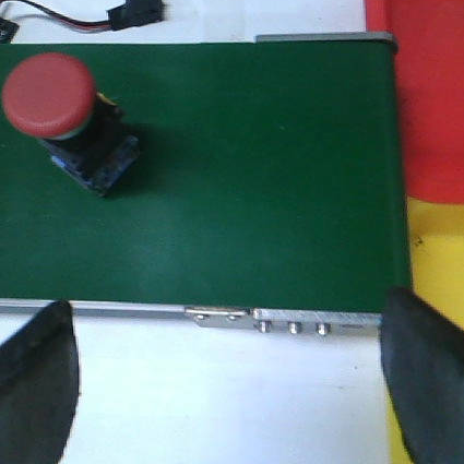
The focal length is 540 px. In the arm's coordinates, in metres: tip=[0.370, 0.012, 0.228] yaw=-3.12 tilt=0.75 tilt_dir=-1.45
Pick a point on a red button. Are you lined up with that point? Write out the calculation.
Red button: at (48, 93)
Spot straight below the gripper: (274, 381)
Gap right in the image: about -0.078 m
Gap up in the image: about 0.103 m
Image right, in the arm's axes = (cos(yaw), sin(yaw)) = (cos(-3.12), sin(-3.12)) = (-1.000, -0.022)
Image up, in the arm's axes = (-sin(yaw), cos(yaw)) = (0.022, -1.000)
Move = gap right * image right + gap up * image up = -0.078 * (-1.000, -0.022) + 0.103 * (0.022, -1.000) = (0.080, -0.101) m
Goal = tip + move = (0.370, 0.012) + (0.080, -0.101) = (0.450, -0.089) m
Length of the move = sqrt(0.080^2 + (-0.101)^2) = 0.129 m
Lined up (within 0.02 m)? 0.129 >= 0.02, so no
